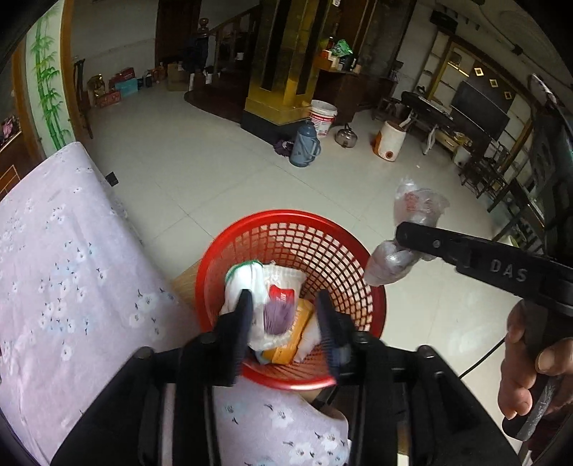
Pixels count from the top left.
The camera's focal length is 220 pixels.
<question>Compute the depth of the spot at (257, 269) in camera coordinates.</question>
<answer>0.3 metres</answer>
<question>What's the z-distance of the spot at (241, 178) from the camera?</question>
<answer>1.5 metres</answer>
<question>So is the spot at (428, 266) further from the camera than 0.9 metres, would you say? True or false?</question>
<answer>True</answer>
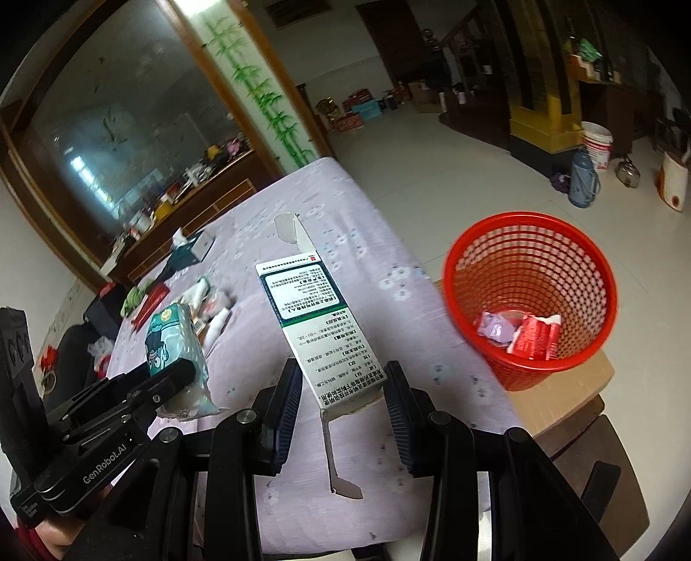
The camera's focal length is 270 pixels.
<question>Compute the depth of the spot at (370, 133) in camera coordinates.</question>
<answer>3.0 metres</answer>
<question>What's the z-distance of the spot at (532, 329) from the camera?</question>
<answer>0.3 metres</answer>
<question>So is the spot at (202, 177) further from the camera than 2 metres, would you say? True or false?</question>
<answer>False</answer>
